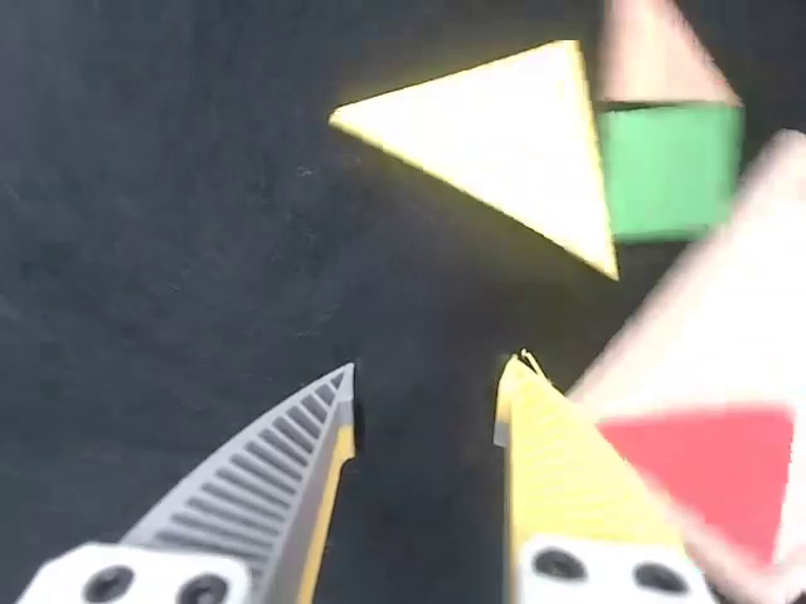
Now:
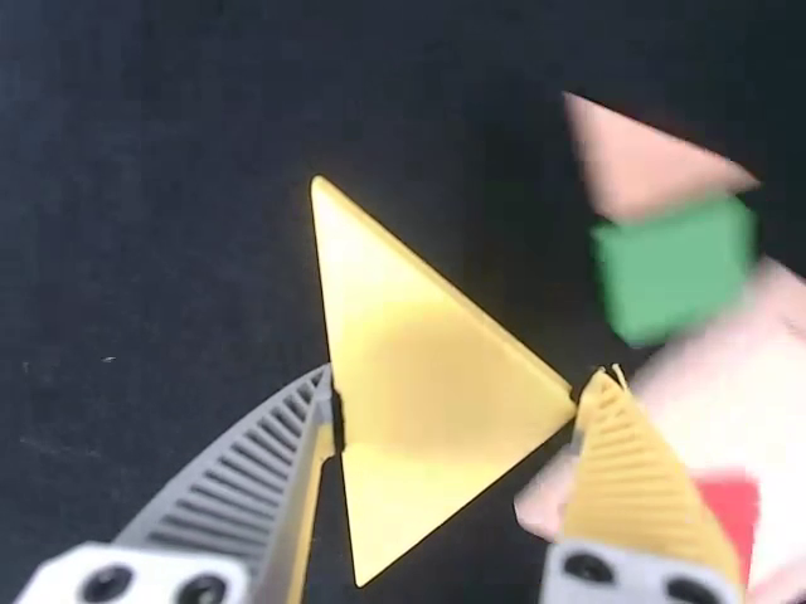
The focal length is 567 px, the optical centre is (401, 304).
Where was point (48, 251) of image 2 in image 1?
[90, 113]
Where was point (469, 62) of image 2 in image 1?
out of view
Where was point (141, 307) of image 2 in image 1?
[171, 175]
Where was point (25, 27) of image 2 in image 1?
out of view
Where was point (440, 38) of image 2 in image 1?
out of view
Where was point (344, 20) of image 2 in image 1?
out of view
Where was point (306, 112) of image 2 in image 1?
out of view
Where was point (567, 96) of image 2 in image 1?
out of view
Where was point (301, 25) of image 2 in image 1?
out of view
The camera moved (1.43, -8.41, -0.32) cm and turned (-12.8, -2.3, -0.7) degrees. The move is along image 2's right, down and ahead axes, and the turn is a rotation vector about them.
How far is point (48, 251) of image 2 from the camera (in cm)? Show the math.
Same point in image 1: (90, 113)
Lens distortion: small
Corrected for the turn = (90, 113) rotated by (12.8, 2.3, 0.7) degrees = (90, -40)
Disparity in y = -40 - 251 = -291 px
Pixels from centre = -40 - 304 = -344 px
Depth = (focal length × move down - pixels from centre × move ahead) / disparity = (567 × (-8.41) - (-344) × (-0.32)) / (-291) = (-4768.47 - 110.08) / (-291) = -4878.55 / (-291) = 16.8 cm
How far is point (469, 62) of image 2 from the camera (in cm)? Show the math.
Same point in image 1: out of view, so can't triangulate
Estimated depth ≈ 14.3 cm
